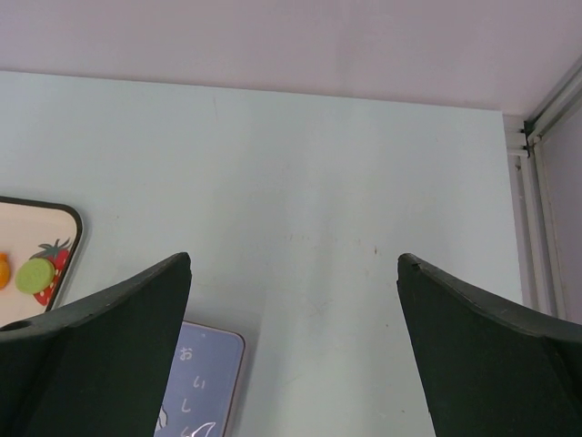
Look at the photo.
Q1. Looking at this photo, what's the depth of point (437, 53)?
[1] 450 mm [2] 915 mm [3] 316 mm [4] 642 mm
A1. 1

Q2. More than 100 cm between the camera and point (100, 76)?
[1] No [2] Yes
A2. 1

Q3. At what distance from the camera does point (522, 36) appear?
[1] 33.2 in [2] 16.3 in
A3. 2

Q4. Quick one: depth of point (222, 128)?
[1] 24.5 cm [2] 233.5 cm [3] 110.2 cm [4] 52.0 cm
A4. 4

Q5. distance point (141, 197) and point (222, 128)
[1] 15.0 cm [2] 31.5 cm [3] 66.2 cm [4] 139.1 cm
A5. 1

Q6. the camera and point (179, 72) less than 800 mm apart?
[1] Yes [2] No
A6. 1

